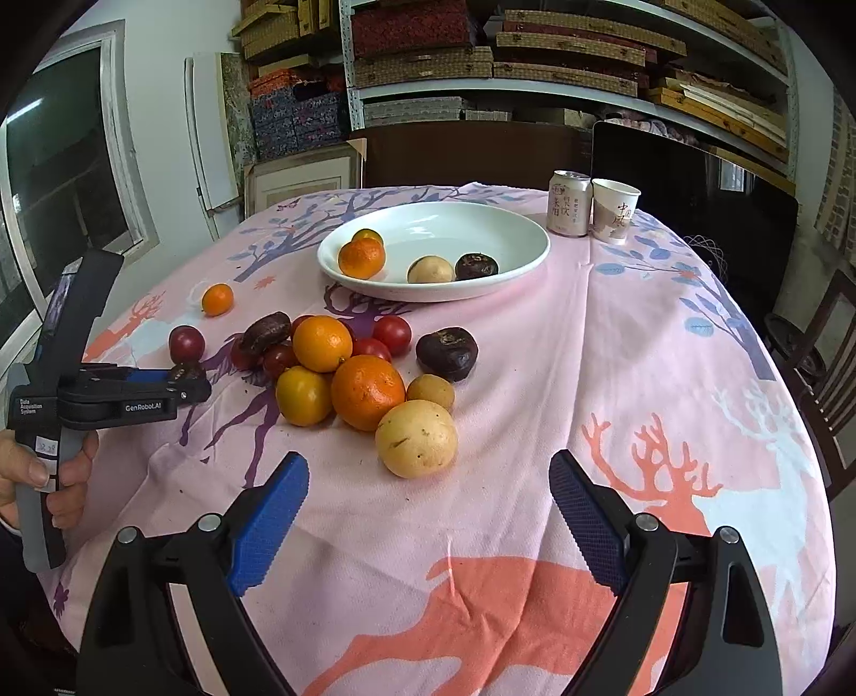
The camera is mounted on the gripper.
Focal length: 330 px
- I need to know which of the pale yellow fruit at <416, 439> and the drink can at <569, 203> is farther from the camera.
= drink can
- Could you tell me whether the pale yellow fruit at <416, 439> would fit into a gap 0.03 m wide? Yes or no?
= No
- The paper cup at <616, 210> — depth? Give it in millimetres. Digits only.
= 359
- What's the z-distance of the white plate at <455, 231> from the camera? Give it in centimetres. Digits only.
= 41.7
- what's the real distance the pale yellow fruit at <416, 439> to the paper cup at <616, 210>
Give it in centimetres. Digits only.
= 40.9
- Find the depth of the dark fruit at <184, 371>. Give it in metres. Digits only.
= 0.226
